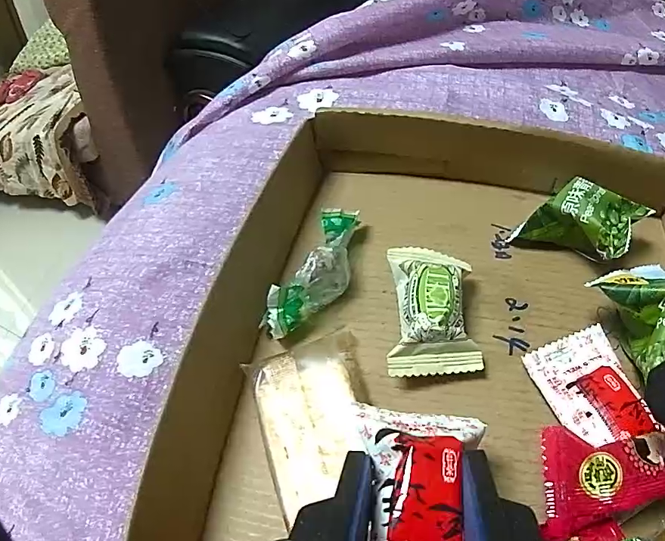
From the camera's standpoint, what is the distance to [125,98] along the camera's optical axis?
1116mm

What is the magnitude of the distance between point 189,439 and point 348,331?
0.074 meters

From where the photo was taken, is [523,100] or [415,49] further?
[415,49]

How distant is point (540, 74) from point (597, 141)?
16.0 centimetres

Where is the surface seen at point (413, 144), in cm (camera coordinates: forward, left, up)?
(23.2, -3.9, 6.6)

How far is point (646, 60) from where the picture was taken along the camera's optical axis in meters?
0.322

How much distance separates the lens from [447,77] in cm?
30.7

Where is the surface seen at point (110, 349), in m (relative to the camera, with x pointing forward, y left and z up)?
(0.189, 0.100, -0.031)

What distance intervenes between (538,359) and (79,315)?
20.7cm

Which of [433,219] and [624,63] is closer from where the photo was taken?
[433,219]

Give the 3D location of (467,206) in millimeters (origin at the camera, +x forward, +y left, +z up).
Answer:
(225, -66, 33)

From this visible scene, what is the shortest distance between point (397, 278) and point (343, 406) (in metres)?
0.056

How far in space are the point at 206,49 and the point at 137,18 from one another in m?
0.219

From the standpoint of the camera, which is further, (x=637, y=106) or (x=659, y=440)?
(x=637, y=106)

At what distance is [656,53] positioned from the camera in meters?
0.318

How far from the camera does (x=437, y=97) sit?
0.287 meters

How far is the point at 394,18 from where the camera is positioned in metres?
0.329

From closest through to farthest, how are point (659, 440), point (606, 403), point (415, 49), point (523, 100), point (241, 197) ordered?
1. point (659, 440)
2. point (606, 403)
3. point (241, 197)
4. point (523, 100)
5. point (415, 49)

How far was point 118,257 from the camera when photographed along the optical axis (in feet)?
0.747

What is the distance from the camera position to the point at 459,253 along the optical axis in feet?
0.671

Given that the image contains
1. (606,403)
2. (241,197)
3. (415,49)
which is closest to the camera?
(606,403)

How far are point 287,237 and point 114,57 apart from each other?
3.665ft

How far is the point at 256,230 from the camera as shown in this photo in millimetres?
193
